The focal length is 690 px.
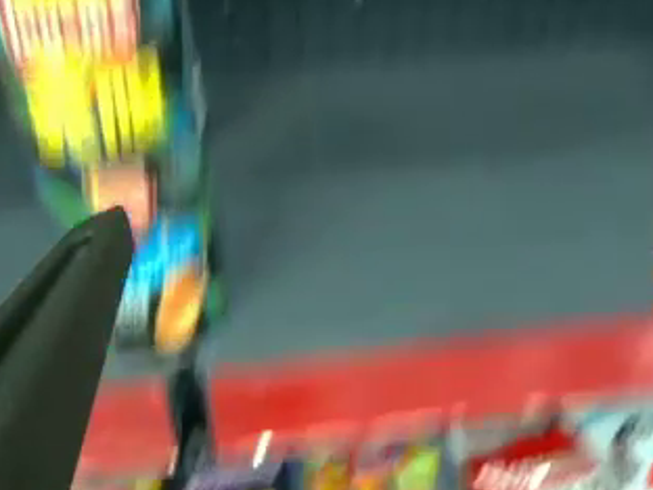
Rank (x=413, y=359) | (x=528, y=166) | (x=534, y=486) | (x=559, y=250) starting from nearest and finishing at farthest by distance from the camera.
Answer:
(x=413, y=359), (x=559, y=250), (x=528, y=166), (x=534, y=486)

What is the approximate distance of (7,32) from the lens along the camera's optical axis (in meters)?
0.221

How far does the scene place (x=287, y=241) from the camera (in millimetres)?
381

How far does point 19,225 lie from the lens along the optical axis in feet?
1.314

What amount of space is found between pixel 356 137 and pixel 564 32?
0.225 m

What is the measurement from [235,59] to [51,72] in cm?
32.4

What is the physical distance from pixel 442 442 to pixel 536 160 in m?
0.377

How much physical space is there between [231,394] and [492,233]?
17.0 cm

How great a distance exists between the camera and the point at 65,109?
0.236m

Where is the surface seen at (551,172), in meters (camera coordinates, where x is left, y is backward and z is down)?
(-0.141, -0.428, -0.045)

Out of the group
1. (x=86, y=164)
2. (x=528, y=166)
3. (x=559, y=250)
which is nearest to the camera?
(x=86, y=164)

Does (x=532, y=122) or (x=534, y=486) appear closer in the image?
(x=532, y=122)

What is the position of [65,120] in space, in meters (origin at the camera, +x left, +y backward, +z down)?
(0.089, -0.239, -0.042)

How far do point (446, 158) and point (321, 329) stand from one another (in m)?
0.172

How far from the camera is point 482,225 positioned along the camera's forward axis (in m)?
0.387

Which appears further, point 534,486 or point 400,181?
point 534,486

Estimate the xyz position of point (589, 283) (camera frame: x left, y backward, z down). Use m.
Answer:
(-0.134, -0.346, 0.020)

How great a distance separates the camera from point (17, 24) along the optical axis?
21.9cm

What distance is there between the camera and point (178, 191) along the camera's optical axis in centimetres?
27.3

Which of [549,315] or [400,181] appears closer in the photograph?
[549,315]

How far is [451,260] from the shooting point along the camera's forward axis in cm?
36.5

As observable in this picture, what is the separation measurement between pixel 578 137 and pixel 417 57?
15.6 cm

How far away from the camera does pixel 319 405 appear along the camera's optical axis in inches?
12.37
